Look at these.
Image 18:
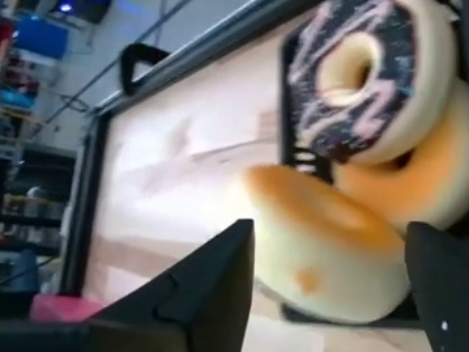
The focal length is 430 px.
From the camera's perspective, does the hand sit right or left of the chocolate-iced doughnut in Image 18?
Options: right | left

left

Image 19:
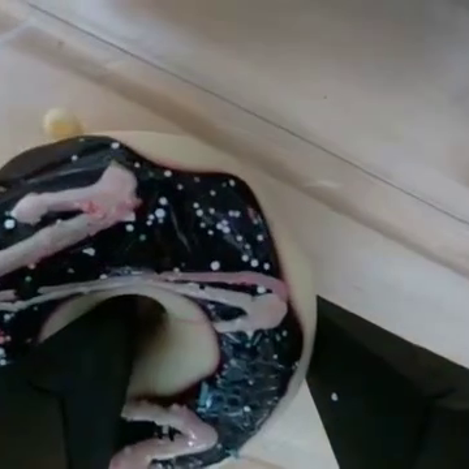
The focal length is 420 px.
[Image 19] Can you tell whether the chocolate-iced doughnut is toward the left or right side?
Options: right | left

left

